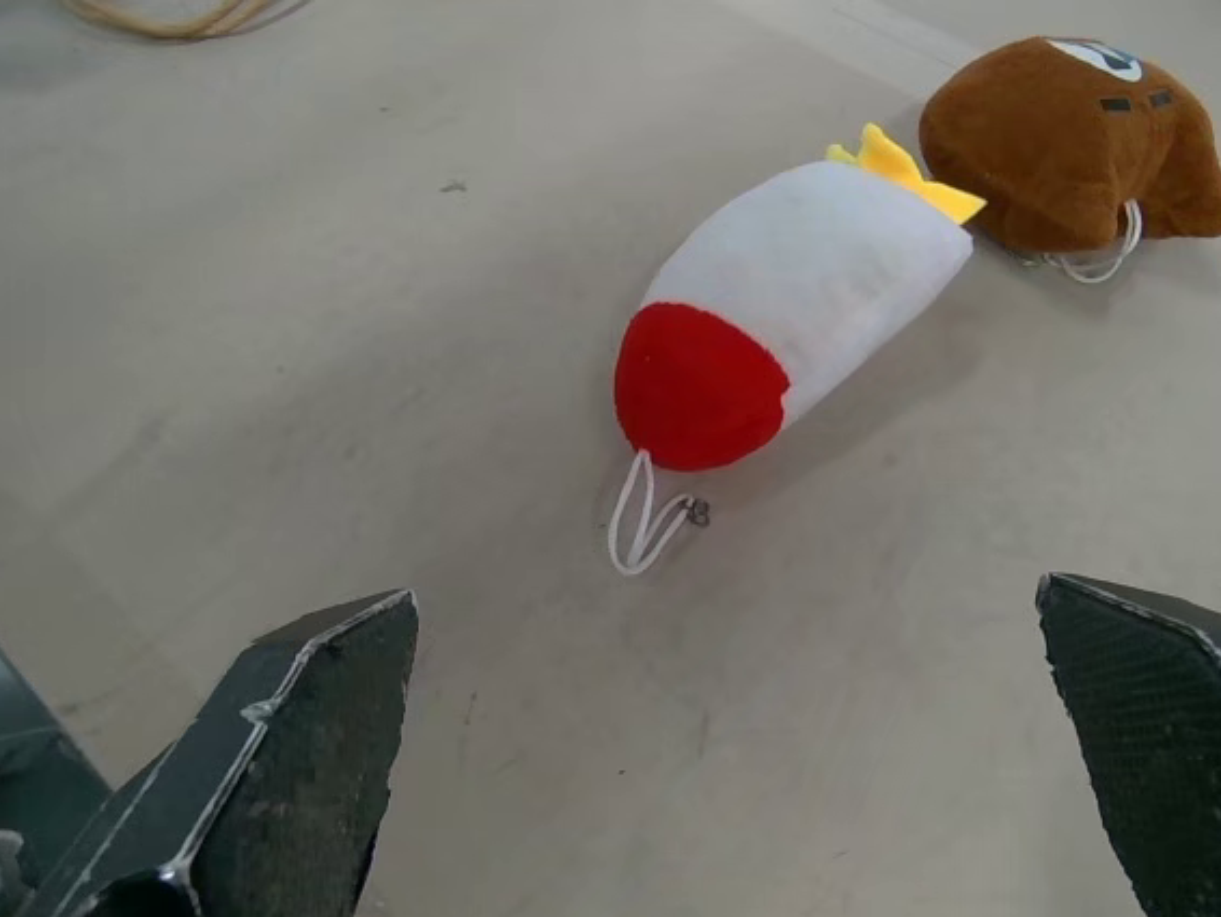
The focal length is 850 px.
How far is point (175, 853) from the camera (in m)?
0.056
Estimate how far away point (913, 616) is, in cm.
20.4
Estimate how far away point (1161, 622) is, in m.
0.079
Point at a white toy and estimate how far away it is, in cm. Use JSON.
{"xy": [794, 316], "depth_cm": 21.2}
